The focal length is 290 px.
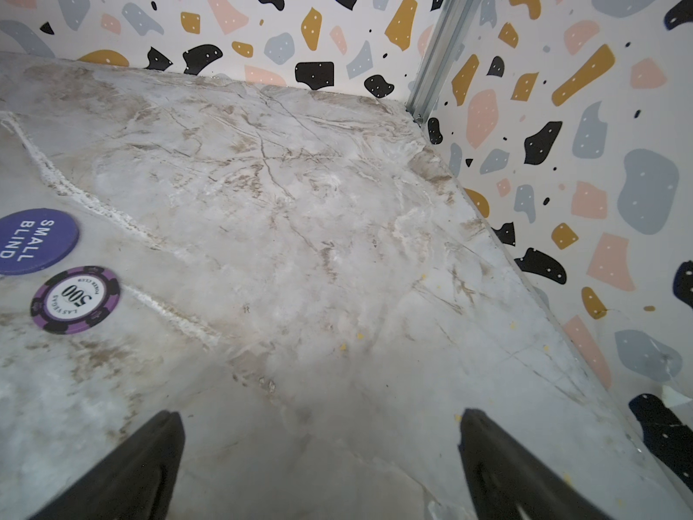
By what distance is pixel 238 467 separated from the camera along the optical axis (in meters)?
0.130

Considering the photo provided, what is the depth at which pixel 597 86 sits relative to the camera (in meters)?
0.274

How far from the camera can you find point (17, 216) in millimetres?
166

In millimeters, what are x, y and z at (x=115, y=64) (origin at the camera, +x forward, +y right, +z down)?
(335, -287, -226)

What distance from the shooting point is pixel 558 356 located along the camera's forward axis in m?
0.219

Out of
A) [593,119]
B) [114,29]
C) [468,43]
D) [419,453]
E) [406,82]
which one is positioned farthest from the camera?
[406,82]

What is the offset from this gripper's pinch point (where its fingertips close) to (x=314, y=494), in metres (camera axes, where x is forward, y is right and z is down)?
(0.037, -0.007, 0.049)

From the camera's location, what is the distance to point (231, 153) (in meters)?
0.262

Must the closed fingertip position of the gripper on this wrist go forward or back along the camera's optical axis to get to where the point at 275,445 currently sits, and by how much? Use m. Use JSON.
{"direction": "forward", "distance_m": 0.044}

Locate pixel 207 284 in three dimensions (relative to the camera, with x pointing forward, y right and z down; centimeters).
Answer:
(17.9, -8.9, 1.4)

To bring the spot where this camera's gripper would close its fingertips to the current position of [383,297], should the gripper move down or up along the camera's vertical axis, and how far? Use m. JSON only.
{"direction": "up", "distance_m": 0.025}

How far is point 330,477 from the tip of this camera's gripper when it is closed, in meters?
0.063

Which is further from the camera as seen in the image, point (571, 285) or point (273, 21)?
point (273, 21)

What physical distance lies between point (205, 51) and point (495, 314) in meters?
0.425

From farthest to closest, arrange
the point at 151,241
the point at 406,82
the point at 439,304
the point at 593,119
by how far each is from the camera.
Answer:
1. the point at 406,82
2. the point at 593,119
3. the point at 439,304
4. the point at 151,241

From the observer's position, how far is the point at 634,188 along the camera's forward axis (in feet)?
0.833

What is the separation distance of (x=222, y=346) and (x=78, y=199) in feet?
0.489

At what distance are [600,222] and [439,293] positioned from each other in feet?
0.554

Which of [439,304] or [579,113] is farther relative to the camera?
[579,113]

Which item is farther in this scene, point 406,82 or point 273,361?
point 406,82

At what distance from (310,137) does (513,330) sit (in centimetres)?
25.2

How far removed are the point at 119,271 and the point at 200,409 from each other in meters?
0.096

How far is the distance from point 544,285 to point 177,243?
0.346 meters

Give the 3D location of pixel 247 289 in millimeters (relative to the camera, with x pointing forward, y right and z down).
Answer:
(184, -65, 18)

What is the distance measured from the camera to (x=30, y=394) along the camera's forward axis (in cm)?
12.2

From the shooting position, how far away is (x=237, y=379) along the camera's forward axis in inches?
5.94

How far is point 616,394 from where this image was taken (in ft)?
0.878
